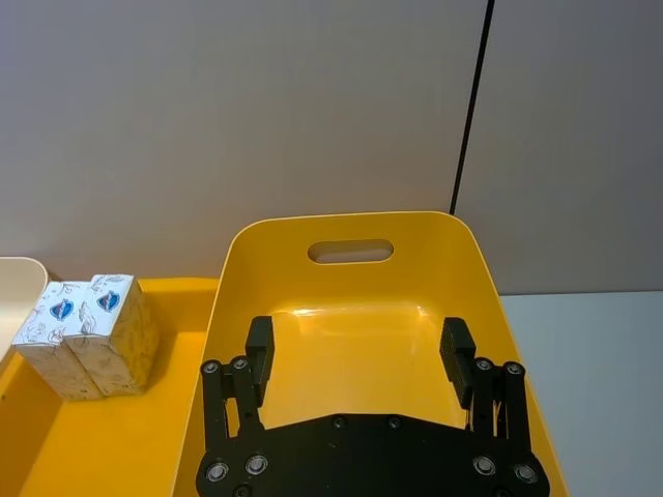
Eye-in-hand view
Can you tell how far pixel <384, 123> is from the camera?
About 294 mm.
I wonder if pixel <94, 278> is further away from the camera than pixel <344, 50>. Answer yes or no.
Yes.
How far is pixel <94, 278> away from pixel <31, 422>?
About 129 mm.
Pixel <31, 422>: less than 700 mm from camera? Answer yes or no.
Yes.
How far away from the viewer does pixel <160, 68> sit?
About 267 mm.
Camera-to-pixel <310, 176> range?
About 329 mm.
